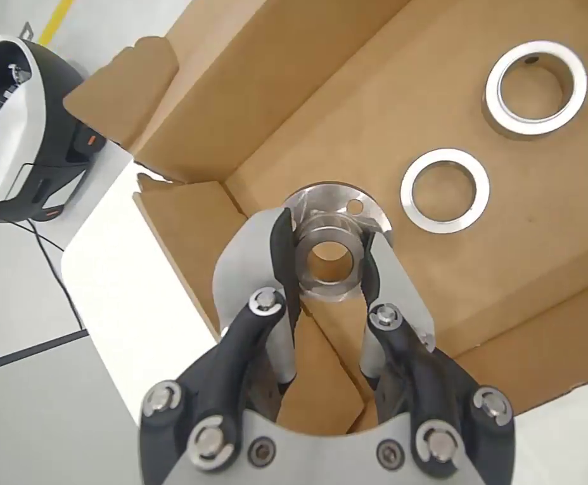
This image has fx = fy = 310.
Based on this photo, what's the distance between the point at column 24, row 385 and the flanged bushing at column 329, row 200? Answer in a sentence. -> A string stretched from the point at column 24, row 385 to the flanged bushing at column 329, row 200 would measure 61.8 centimetres.
The point at column 54, row 282 and the flanged bushing at column 329, row 200: which is further from the camera? Answer in a sentence. -> As for the point at column 54, row 282 and the flanged bushing at column 329, row 200, the farther away is the point at column 54, row 282.
Could you figure out which of the point at column 235, row 160 and the point at column 104, row 44 is farther away? Answer in a sentence. -> Comparing how far the point at column 235, row 160 and the point at column 104, row 44 are from the camera, the farther is the point at column 104, row 44.
Which of the point at column 418, row 341 and the point at column 24, row 385 is at the front, depth-wise? Answer in a sentence. -> The nearer to the camera, of the point at column 418, row 341 and the point at column 24, row 385, is the point at column 418, row 341.
Between the point at column 54, row 282 and the point at column 68, row 141, what's the distance? Answer in a sentence. -> The distance separating the point at column 54, row 282 and the point at column 68, row 141 is roughly 78.5 centimetres.
